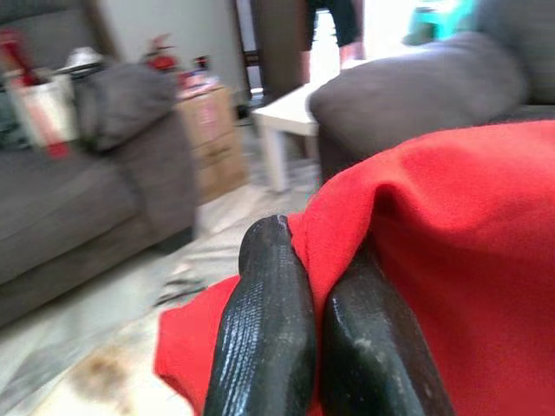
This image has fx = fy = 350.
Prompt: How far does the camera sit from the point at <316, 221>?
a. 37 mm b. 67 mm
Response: b

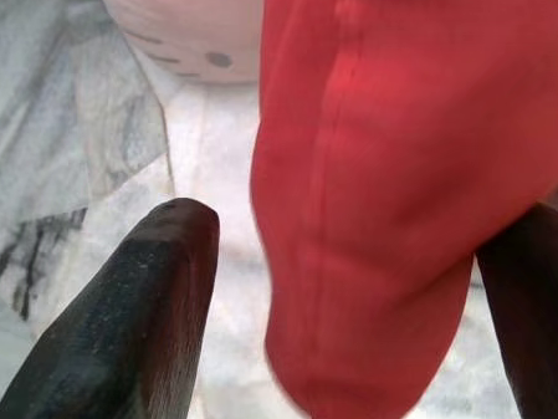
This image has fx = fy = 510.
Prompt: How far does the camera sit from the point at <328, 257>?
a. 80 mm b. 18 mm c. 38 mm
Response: a

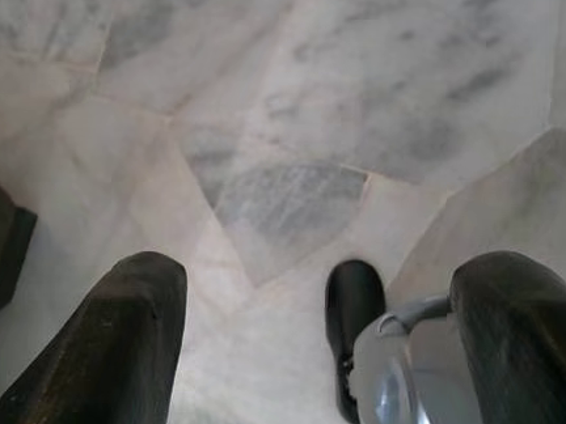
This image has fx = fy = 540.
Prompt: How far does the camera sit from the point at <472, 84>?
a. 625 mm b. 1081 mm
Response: a

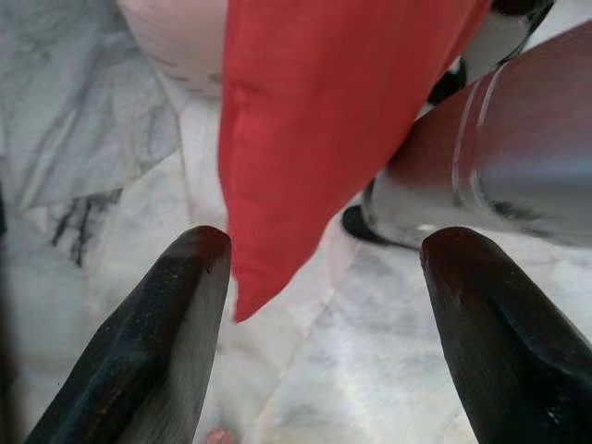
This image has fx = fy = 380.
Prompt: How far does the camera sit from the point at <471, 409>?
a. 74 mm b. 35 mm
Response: a

